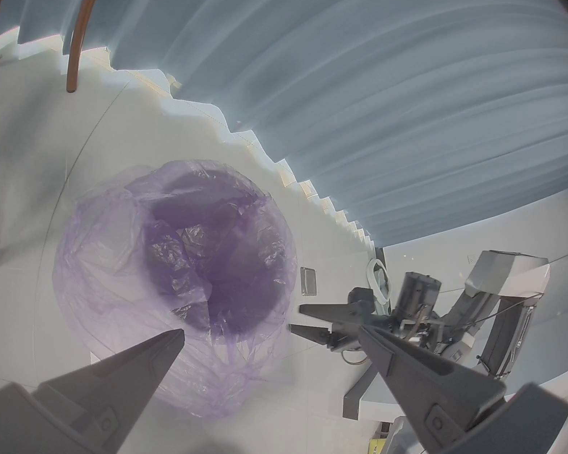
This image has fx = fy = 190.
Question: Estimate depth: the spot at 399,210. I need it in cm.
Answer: Approximately 114.0 centimetres.

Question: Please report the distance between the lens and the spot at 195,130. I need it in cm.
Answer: Approximately 51.4 centimetres.

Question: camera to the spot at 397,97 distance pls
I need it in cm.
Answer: Approximately 46.9 centimetres.

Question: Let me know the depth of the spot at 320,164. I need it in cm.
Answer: Approximately 78.3 centimetres.

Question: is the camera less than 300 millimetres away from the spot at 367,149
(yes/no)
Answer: No.

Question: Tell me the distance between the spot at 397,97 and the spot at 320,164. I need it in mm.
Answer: Approximately 394 millimetres.

